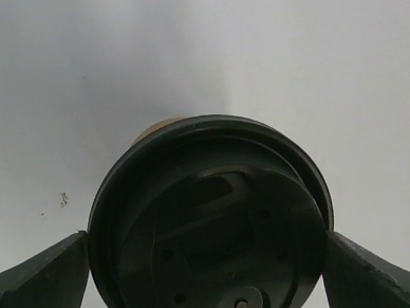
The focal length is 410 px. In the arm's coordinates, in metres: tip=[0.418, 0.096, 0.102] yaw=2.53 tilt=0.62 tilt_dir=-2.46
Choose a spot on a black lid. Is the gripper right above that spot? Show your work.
Black lid: at (206, 234)
Going straight down, the gripper lands at: (203, 242)
Gap right in the picture: about -0.002 m
Gap up in the picture: about 0.010 m
Picture right, in the arm's axes = (cos(yaw), sin(yaw)) = (cos(2.53), sin(2.53)) = (-0.819, 0.574)
Picture up, in the arm's axes = (-sin(yaw), cos(yaw)) = (-0.574, -0.819)
Move = gap right * picture right + gap up * picture up = -0.002 * (-0.819, 0.574) + 0.010 * (-0.574, -0.819) = (-0.004, -0.009) m
Target = tip + move = (0.418, 0.096) + (-0.004, -0.009) = (0.414, 0.087) m
Distance to move = sqrt((-0.004)^2 + (-0.009)^2) = 0.010 m
Lined up (within 0.02 m)? 0.010 < 0.02, so yes
